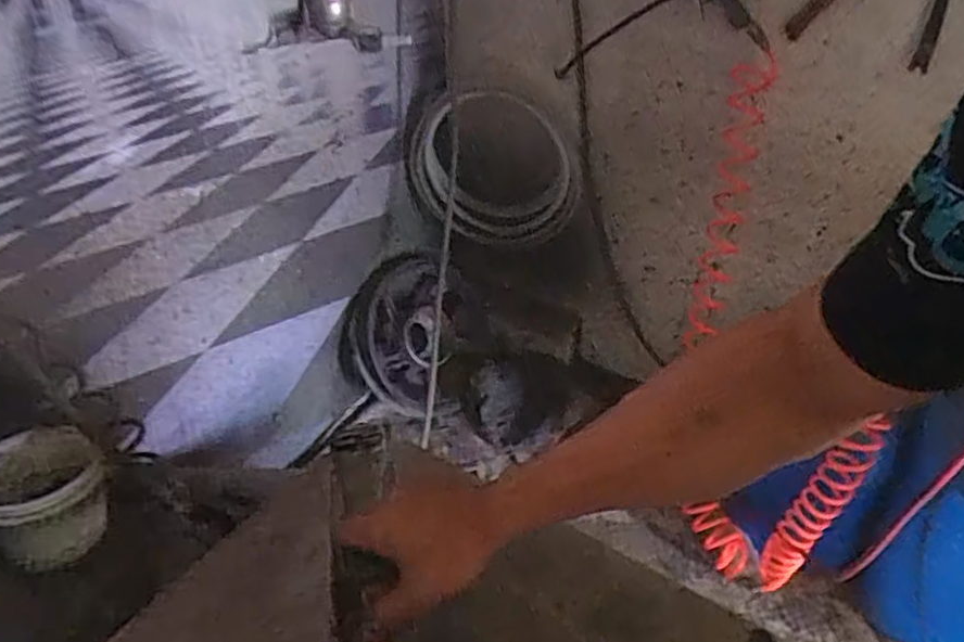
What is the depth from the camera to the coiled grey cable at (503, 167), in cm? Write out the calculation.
Opposite edges: (404, 167), (577, 167)
Physical span across the view: about 40.4 cm
Span in the image = 577 - 404 = 173 px
Focal length: about 700 px
Depth = focal length * physical span / span in the image = 700 * 40.4 / 173 = 163.5 cm
